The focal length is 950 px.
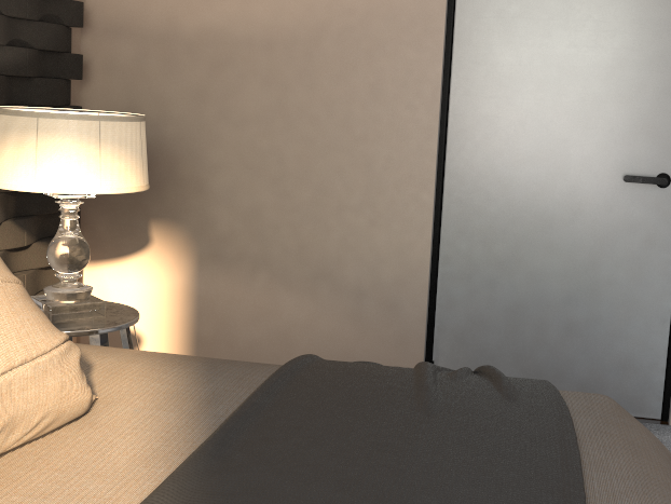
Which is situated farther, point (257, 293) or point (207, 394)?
point (257, 293)

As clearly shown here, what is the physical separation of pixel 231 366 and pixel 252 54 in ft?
6.56

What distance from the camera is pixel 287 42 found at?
12.4 ft

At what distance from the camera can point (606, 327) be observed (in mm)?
3699

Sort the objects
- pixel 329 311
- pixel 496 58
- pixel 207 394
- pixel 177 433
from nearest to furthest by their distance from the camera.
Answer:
pixel 177 433 → pixel 207 394 → pixel 496 58 → pixel 329 311

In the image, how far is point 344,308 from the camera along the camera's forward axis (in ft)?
12.8

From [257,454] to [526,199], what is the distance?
240cm

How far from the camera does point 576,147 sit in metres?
3.63

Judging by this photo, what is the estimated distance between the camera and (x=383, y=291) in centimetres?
384

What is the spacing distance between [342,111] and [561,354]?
1309 millimetres

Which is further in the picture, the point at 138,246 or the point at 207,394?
the point at 138,246

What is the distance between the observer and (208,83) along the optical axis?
389cm

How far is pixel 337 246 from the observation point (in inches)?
152

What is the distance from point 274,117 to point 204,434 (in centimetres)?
233

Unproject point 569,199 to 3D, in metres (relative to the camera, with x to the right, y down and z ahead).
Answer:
(0.92, -0.21, 3.66)

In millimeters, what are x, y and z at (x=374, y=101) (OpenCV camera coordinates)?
(156, -591, 3737)

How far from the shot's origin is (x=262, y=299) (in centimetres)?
397

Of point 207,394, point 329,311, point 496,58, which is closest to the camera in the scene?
point 207,394

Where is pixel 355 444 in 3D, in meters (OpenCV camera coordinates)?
(0.03, 0.32, 1.60)

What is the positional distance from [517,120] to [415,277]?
2.45 feet

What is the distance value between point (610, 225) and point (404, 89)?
3.19 ft

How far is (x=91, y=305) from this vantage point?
3.05 metres
